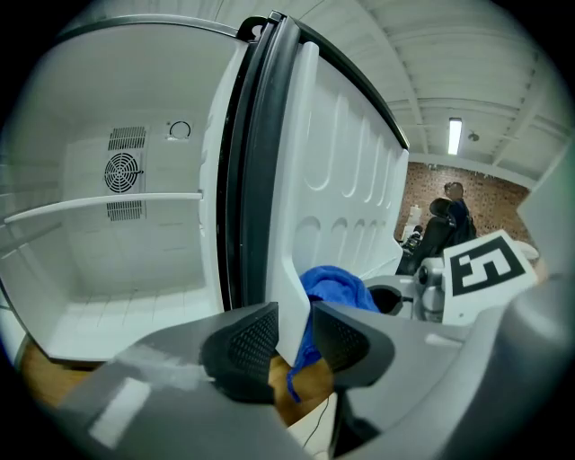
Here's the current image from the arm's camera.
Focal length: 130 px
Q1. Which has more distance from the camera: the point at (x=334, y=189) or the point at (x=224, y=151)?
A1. point at (x=334, y=189)

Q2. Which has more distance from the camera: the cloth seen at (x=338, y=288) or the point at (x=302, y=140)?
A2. cloth seen at (x=338, y=288)

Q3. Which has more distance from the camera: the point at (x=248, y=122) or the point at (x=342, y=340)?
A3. point at (x=248, y=122)

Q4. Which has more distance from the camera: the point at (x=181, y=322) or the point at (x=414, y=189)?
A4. point at (x=414, y=189)

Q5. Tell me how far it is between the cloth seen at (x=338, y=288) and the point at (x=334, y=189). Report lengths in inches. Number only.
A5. 4.7

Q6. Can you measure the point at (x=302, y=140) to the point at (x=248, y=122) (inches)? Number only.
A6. 1.8

